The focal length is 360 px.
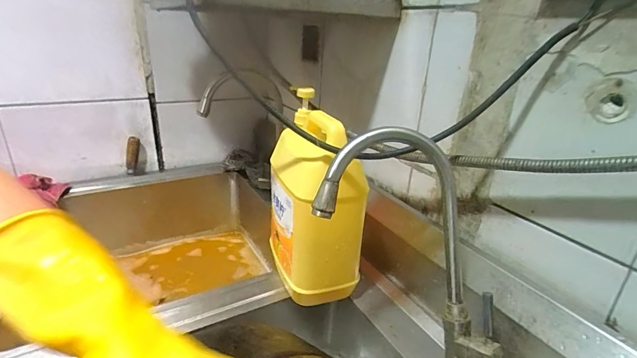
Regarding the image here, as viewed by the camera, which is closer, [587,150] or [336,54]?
[587,150]

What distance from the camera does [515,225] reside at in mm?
494

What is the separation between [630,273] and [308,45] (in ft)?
2.393

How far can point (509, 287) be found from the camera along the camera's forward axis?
18.16 inches

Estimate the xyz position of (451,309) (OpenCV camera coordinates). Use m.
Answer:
(0.165, 0.163, 0.452)

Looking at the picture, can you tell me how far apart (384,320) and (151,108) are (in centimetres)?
84.1

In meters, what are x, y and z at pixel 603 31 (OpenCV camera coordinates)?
(0.297, -0.154, 0.380)

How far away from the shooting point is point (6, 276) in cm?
23.5

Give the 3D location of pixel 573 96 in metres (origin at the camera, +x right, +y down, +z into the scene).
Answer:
(0.288, -0.093, 0.410)

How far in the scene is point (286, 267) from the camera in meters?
0.590

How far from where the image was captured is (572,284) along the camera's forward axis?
0.445 metres

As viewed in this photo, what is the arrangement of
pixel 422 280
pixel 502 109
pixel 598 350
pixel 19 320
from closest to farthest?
pixel 19 320, pixel 598 350, pixel 502 109, pixel 422 280

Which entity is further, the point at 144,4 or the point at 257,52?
the point at 144,4

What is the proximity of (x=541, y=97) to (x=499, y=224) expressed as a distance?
7.08 inches

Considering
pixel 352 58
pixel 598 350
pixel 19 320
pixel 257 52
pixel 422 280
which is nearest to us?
pixel 19 320

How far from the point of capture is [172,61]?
969mm

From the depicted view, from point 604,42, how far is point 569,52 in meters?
0.034

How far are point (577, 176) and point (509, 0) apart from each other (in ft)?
0.777

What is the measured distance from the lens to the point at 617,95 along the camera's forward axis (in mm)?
377

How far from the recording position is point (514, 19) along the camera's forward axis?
461 millimetres

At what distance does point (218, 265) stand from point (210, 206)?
209 mm

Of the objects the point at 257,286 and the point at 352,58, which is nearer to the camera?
the point at 257,286

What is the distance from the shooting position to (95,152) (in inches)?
39.00
